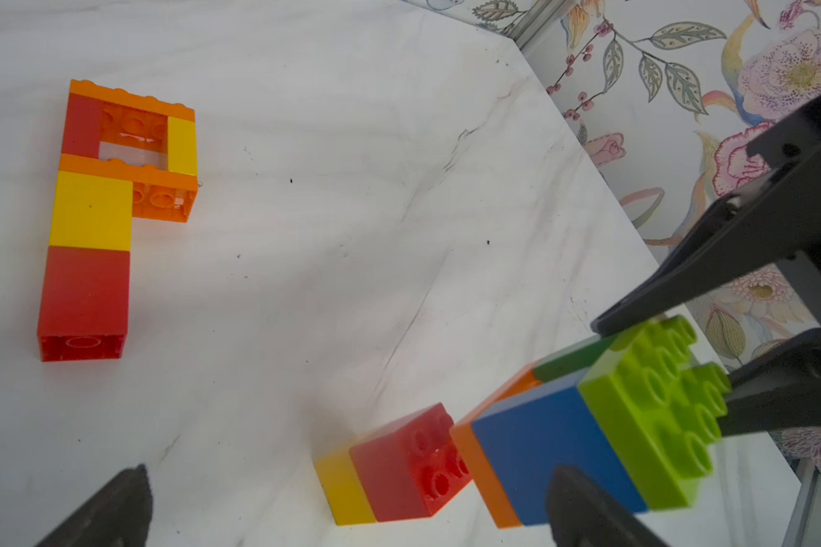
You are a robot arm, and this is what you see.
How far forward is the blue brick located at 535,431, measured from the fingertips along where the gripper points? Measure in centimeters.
It's 2.0 cm.
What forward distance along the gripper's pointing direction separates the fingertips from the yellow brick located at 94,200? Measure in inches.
Estimated 4.9 in.
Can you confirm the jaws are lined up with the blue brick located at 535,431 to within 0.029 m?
No
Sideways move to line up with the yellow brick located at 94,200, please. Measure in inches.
4.8 in to the left or so.
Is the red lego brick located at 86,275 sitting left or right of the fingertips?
Left, I think.
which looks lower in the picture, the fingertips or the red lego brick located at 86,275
The fingertips are lower in the picture.
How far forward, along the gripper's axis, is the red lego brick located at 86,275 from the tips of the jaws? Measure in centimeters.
The red lego brick located at 86,275 is 9.6 cm ahead.
